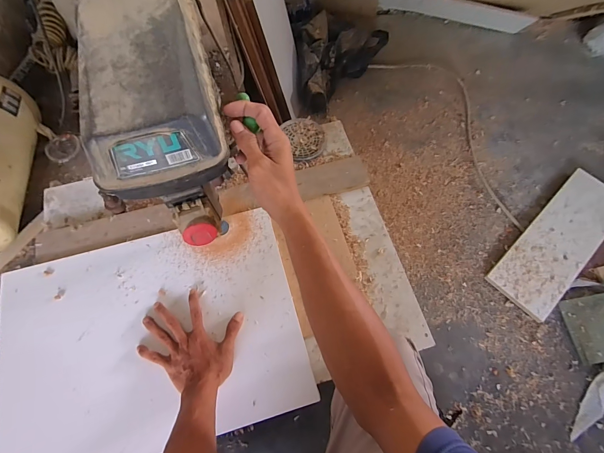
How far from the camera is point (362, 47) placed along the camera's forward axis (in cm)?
103.3

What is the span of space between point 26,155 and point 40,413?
729mm

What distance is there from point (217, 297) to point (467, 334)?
63.0 cm

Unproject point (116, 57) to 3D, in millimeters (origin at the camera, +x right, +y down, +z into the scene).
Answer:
(-200, -181, 356)

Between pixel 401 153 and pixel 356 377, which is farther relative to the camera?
pixel 401 153

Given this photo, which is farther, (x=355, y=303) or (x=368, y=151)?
(x=368, y=151)

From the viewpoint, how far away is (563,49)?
1191mm

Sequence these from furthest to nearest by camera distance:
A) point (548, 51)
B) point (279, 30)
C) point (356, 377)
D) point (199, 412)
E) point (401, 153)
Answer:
point (548, 51)
point (401, 153)
point (279, 30)
point (199, 412)
point (356, 377)

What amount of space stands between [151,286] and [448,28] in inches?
54.78

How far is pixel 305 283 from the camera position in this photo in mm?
379

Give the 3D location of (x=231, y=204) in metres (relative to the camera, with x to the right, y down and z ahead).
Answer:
(-0.150, -0.045, 0.680)

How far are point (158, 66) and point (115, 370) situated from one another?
1.637 ft

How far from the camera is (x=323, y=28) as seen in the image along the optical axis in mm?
971

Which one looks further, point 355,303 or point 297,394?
point 297,394

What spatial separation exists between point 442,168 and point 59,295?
1.029m

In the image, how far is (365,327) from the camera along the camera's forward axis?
0.349 m

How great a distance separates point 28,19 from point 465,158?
4.813 feet

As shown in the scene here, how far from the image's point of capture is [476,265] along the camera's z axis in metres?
0.854

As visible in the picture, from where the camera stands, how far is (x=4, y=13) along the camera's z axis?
1033 mm

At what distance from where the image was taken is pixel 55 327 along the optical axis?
0.572 metres

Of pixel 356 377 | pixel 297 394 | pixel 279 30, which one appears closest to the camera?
pixel 356 377

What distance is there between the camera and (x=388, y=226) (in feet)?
2.981

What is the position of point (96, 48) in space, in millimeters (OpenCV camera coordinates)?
(-224, -193, 361)
